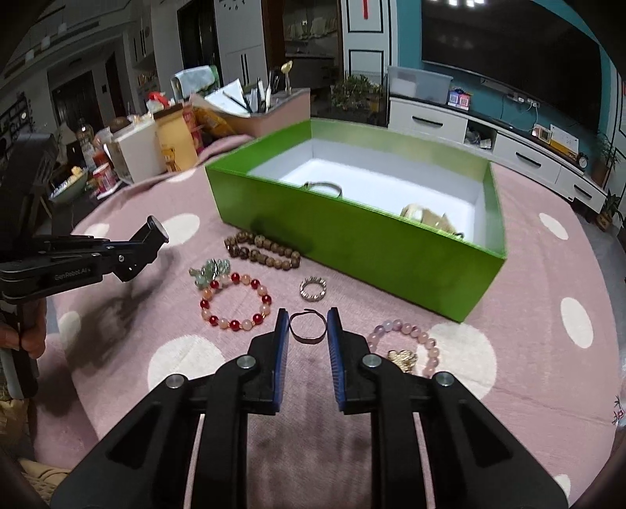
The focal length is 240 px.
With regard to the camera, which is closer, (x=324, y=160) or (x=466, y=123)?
(x=324, y=160)

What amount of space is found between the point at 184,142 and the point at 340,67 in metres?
2.05

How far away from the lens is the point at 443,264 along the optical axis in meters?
0.14

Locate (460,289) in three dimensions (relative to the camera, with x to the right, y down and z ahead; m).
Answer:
(0.105, 0.024, 0.143)

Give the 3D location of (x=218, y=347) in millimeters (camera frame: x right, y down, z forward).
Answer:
(-69, 71, 163)

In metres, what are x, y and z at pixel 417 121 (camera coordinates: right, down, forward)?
(0.798, -0.983, 1.456)

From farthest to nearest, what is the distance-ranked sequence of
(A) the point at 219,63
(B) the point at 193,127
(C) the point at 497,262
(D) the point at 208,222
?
(A) the point at 219,63 → (B) the point at 193,127 → (D) the point at 208,222 → (C) the point at 497,262

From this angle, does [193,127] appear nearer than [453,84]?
Yes

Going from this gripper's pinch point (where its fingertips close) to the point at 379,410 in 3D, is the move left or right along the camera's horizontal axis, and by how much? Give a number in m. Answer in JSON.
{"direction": "right", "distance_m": 0.017}

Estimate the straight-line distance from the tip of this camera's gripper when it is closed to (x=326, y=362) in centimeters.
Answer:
4.6

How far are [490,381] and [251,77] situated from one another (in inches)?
123.73

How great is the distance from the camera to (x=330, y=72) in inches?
120.49

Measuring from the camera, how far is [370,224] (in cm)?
15.6

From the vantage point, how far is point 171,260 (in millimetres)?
233

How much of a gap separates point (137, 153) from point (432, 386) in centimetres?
55.5

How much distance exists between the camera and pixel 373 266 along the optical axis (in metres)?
0.18

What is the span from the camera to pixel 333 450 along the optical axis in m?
0.11

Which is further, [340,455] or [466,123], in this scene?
[466,123]

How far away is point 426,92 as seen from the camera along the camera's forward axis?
1.30 m

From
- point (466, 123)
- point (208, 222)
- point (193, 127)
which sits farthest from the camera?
point (466, 123)

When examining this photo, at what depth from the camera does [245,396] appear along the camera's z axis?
62mm

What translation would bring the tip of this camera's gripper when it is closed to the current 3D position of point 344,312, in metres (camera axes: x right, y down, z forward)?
(0.026, 0.009, 0.052)

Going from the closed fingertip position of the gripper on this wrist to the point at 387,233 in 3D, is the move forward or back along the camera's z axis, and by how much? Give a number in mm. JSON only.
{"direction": "forward", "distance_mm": 23}

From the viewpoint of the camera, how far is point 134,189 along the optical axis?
355 millimetres

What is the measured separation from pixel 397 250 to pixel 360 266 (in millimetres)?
39

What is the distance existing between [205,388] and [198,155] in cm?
50.8

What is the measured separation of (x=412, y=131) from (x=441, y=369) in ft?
6.08
